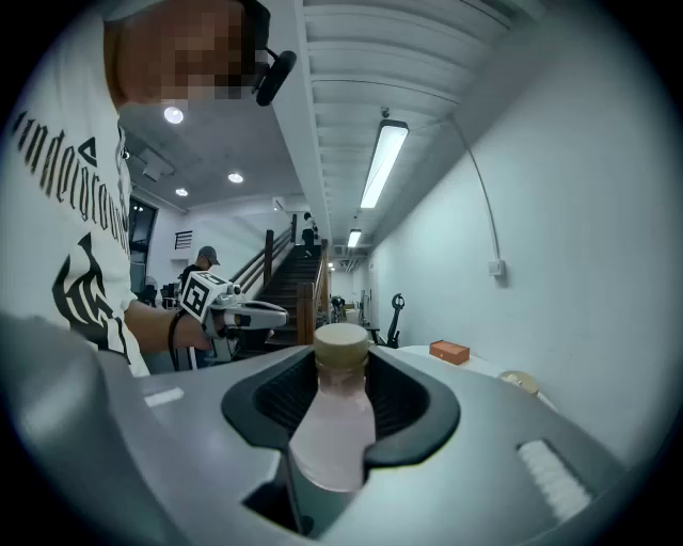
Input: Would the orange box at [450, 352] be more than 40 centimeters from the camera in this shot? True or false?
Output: True
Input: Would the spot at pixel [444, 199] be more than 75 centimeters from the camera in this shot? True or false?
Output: True
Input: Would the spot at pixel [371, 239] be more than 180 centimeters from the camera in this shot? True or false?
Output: True
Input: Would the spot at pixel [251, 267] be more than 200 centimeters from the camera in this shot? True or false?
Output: True
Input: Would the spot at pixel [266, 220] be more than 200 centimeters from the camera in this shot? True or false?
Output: True
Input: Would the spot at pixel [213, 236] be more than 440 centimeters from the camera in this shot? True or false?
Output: False
